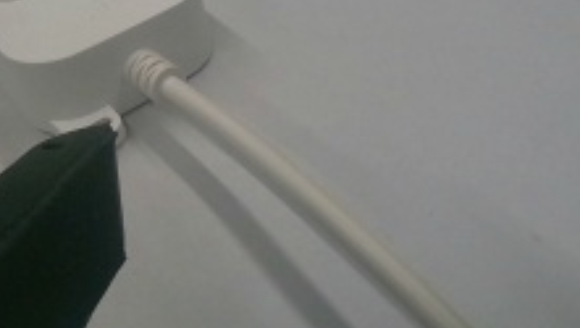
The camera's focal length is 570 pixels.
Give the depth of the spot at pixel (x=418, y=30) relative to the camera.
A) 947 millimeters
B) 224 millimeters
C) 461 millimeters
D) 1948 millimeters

B

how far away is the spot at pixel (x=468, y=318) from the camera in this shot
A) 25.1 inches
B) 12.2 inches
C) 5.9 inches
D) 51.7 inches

C

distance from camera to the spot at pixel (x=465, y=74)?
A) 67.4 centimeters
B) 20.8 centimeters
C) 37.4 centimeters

B

